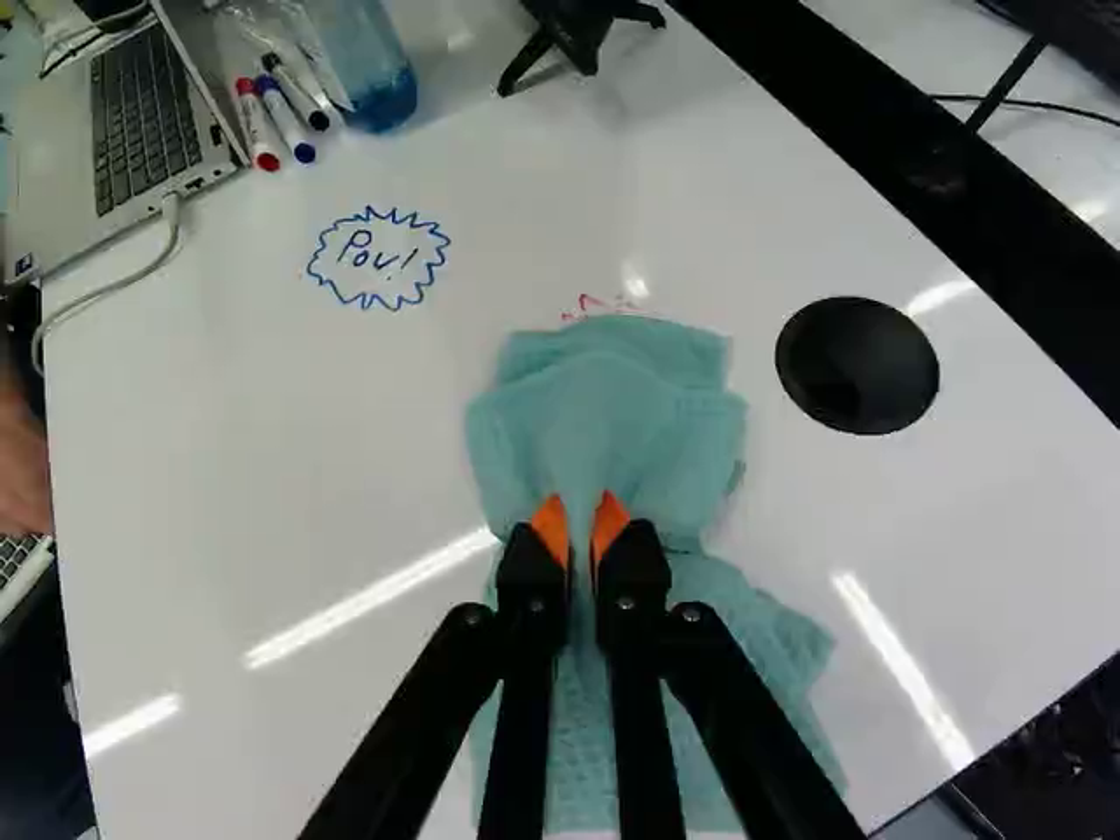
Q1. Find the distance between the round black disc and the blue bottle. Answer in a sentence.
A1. The actual distance between the round black disc and the blue bottle is close to 40.4 cm.

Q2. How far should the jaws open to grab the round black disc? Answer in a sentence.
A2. The round black disc measures 9.2 cm across.

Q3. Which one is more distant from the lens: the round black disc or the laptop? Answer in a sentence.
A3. As for the round black disc and the laptop, the farther away is the laptop.

